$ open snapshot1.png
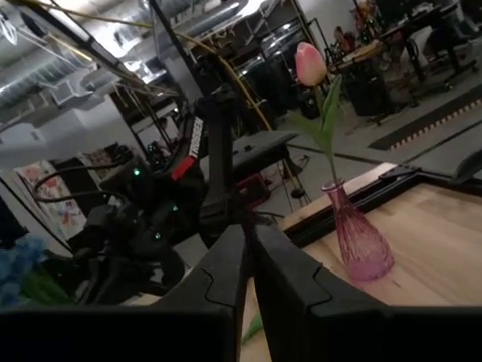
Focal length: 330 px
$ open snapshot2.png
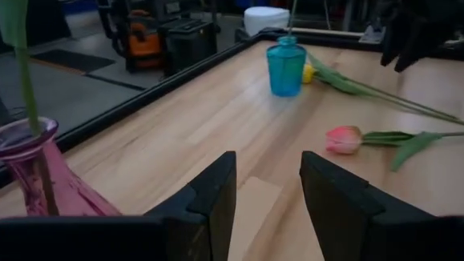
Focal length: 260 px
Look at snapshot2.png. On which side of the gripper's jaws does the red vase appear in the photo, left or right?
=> left
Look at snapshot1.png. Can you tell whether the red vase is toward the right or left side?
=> right
